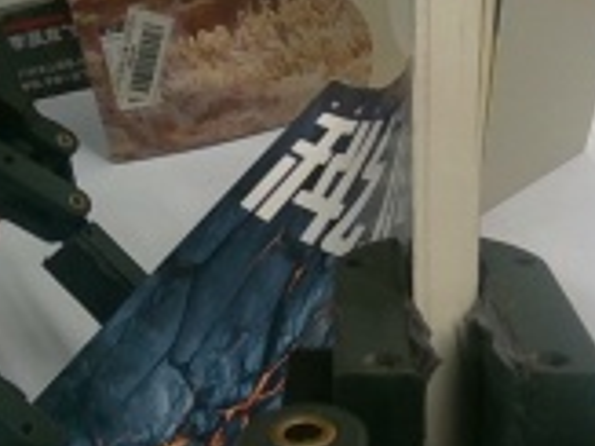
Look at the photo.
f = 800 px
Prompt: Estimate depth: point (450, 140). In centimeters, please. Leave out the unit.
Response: 8.7

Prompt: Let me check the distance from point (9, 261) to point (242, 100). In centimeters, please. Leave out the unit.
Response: 13.0

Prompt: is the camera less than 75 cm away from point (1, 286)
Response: Yes.

